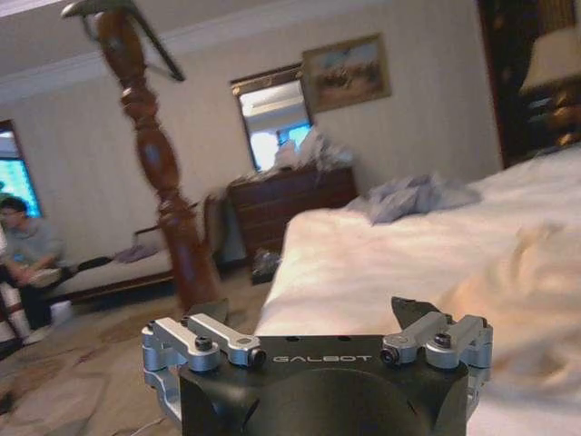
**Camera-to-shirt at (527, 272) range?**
It's roughly 0.41 metres from the lens.

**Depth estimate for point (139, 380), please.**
Maybe 1.83 metres.

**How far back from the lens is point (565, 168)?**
The camera is 1.32 metres from point (565, 168).

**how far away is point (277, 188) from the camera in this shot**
It's 3.16 metres away.

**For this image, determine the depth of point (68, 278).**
Its depth is about 3.12 metres.

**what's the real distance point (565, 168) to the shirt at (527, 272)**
They're about 1.20 metres apart.

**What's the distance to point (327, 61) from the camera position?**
3.43 metres or so.

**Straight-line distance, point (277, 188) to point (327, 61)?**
About 1.36 metres apart.

